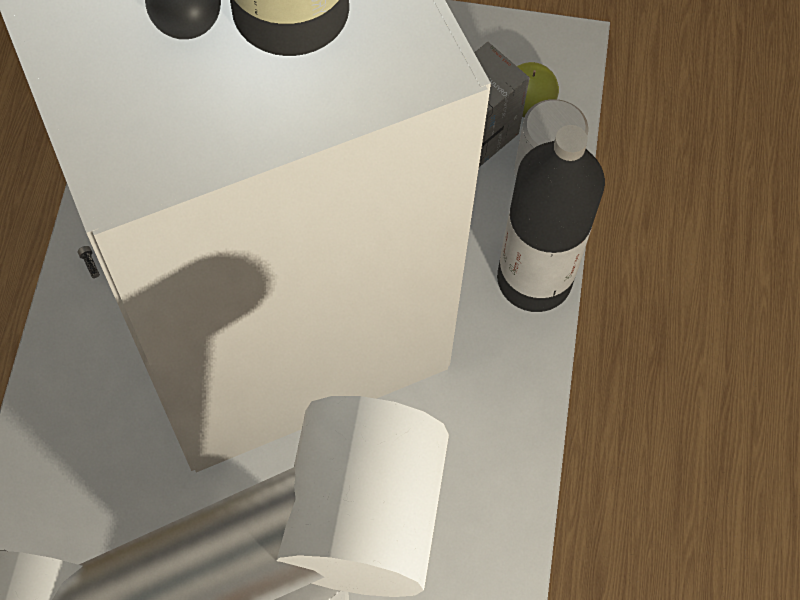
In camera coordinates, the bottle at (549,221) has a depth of 4.3 feet.
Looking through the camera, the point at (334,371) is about 4.4 feet away.
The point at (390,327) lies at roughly 4.3 feet from the camera.
